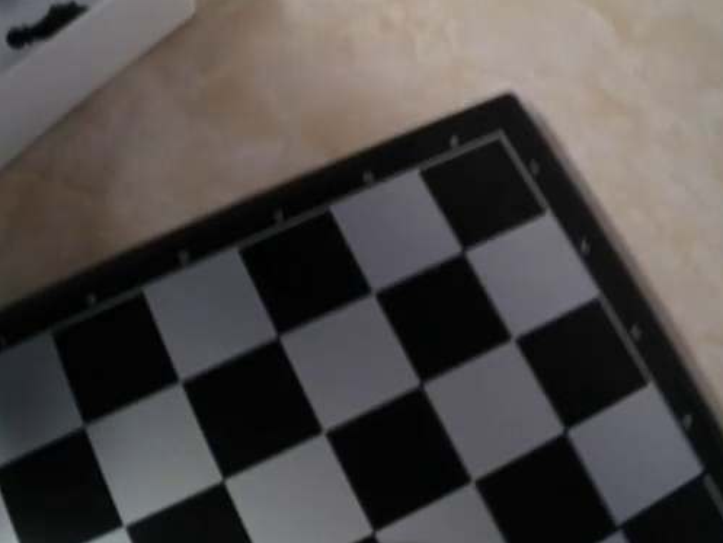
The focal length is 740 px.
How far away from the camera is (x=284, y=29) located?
0.278 m

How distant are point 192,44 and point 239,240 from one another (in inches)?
3.69

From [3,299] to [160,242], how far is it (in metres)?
0.062

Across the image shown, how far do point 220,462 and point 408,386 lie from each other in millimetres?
58

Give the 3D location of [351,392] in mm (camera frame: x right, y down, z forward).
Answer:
(-3, 35, 214)

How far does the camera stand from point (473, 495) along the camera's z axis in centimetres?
20.4

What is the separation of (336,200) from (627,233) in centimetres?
10.2

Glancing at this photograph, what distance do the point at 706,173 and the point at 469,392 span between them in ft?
0.423

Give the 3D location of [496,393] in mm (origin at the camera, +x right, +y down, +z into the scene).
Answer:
(40, 36, 214)

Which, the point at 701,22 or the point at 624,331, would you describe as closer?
the point at 624,331

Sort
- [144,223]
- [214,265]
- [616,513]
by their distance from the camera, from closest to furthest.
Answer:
[616,513]
[214,265]
[144,223]

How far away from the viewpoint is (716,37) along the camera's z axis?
0.282 m

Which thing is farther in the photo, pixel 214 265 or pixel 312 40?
pixel 312 40

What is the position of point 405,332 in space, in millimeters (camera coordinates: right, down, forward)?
(13, 18, 220)

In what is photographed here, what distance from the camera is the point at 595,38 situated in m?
0.279

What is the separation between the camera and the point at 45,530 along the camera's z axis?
7.80 inches

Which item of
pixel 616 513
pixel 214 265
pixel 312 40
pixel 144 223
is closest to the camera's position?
pixel 616 513

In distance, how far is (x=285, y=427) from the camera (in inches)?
8.25

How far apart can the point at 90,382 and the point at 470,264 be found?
120mm

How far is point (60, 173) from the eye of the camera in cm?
25.5

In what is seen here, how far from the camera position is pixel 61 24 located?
262mm

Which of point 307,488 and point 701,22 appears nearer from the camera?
point 307,488

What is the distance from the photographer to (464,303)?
0.224 m
